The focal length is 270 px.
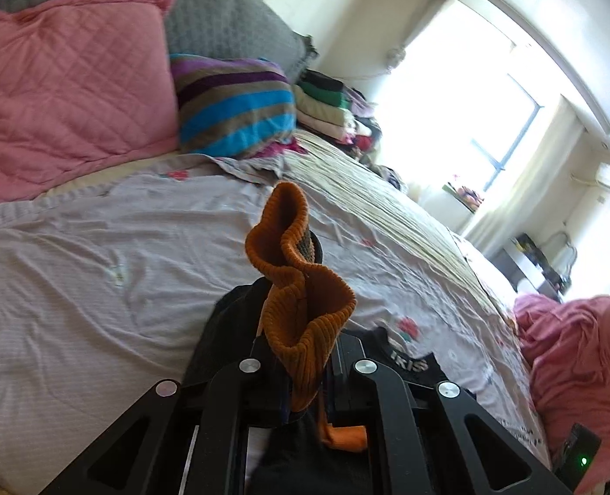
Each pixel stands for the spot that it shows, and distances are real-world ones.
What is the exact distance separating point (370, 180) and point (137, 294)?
54.05 inches

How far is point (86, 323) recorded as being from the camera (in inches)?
7.71

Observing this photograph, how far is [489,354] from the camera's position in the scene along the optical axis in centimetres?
58.9

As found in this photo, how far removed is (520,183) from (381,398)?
3328mm

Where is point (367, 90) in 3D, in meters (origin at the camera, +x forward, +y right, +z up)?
(2.392, 0.641, 1.618)

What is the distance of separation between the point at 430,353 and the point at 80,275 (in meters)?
0.561

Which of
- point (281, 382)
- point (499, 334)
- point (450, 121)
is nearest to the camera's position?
point (281, 382)

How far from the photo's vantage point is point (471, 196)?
101.18 inches

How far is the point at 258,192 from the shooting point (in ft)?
1.959

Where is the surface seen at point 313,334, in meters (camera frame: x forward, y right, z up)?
(0.079, 0.003, -0.026)

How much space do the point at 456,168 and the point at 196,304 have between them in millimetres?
3180

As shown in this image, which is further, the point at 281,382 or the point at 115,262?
the point at 115,262

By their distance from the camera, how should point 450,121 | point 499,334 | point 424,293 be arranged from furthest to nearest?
point 450,121 > point 499,334 > point 424,293

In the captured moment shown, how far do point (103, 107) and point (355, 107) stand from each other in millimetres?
1974

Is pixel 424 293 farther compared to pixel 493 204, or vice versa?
pixel 493 204

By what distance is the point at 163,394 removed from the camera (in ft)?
0.198

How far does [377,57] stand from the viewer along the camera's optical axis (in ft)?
7.204

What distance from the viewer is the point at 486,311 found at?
0.770 m

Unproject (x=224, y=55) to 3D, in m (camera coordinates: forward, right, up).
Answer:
(0.792, -0.304, 0.721)

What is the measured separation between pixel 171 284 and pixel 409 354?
16.40 inches

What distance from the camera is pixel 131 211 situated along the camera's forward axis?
1.125 ft

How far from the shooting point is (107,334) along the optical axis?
0.204m

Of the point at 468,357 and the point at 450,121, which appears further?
the point at 450,121
